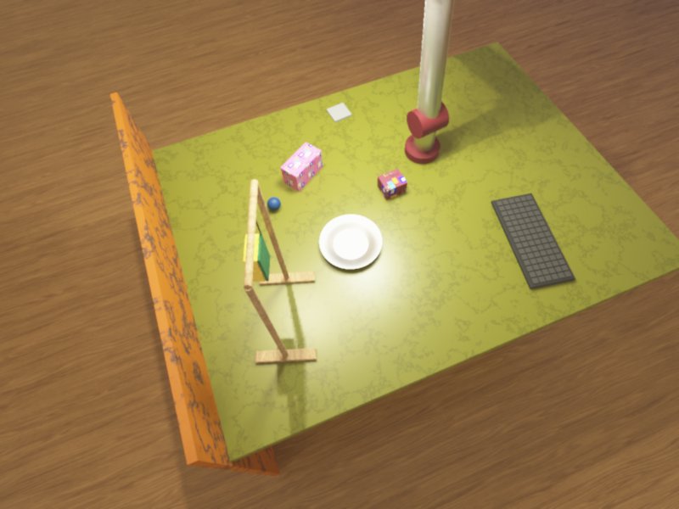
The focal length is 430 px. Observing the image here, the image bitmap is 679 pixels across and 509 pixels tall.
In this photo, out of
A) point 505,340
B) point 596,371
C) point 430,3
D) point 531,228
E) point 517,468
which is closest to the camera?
point 430,3

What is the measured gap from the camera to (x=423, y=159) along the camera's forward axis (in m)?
1.40

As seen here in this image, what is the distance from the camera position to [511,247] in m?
1.26

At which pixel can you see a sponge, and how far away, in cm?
(260, 260), 86.8 cm

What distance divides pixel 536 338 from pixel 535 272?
2.568 feet

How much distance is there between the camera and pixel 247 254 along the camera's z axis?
76.9 cm

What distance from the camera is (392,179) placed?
134.2 centimetres

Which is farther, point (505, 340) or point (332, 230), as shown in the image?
point (332, 230)

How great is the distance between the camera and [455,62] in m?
1.66

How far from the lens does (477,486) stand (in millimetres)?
1611

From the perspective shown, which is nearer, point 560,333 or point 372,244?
point 372,244

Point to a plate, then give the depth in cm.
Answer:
(350, 241), 129.7 cm

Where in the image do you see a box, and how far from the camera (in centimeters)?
(302,166), 134.5 centimeters

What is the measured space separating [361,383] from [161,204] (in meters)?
0.81

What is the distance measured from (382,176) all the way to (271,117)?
19.72 inches

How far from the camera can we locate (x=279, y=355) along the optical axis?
1.13 meters

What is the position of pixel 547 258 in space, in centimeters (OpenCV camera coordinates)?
(59.2, 1.1, 123.0)

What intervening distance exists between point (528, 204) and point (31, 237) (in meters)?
2.33

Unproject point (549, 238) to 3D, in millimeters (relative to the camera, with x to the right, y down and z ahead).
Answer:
(611, -46, 1260)

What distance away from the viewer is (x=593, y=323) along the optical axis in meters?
1.89

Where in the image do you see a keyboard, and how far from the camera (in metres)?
(532, 241), 1.258 metres
